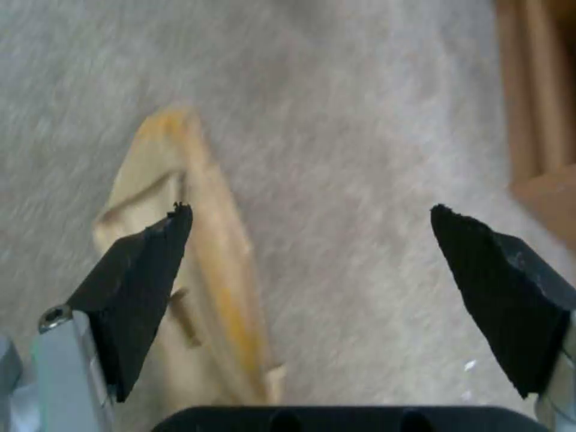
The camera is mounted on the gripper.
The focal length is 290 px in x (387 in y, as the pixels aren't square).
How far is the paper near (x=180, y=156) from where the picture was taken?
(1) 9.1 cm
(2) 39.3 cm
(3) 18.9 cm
3
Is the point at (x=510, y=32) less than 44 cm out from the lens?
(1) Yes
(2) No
2
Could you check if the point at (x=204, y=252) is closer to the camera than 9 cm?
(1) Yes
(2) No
2
